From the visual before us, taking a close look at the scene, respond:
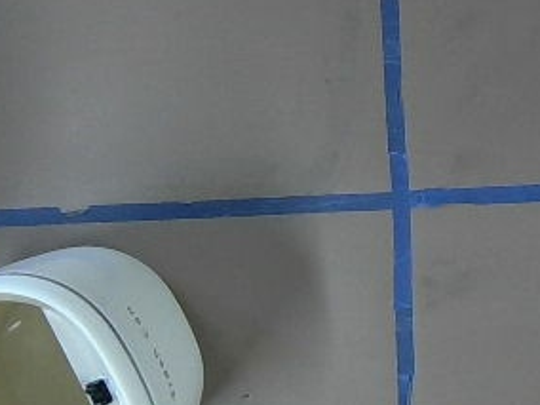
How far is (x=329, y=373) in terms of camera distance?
505 millimetres

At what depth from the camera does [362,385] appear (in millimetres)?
503

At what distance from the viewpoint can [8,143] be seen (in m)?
0.51

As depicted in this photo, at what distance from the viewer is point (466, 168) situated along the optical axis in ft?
1.58

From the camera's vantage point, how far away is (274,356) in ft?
1.67

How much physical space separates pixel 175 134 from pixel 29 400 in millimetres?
173

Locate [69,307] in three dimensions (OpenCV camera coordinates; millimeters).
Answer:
(-81, 43, 380)

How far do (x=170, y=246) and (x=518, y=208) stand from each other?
0.646 feet

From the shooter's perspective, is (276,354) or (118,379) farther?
(276,354)

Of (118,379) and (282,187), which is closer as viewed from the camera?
(118,379)

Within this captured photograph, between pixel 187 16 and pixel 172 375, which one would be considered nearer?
pixel 172 375

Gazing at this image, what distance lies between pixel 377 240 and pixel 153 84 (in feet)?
0.49

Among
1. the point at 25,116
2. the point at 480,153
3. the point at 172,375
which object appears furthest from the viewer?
the point at 25,116

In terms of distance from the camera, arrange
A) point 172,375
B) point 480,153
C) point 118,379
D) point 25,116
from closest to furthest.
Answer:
point 118,379
point 172,375
point 480,153
point 25,116

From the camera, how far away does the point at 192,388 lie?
465 millimetres

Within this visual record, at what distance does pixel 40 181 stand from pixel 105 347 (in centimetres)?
16.5

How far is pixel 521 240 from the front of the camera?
0.48m

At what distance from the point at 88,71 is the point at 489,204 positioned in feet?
0.76

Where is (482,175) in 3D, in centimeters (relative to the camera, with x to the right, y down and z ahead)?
(11.8, -1.5, 48.1)

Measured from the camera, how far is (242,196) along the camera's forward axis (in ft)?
1.64

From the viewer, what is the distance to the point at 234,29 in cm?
49.0

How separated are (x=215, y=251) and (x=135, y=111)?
0.09m

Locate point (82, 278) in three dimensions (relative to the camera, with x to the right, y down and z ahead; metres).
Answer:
(-0.083, 0.034, 0.415)
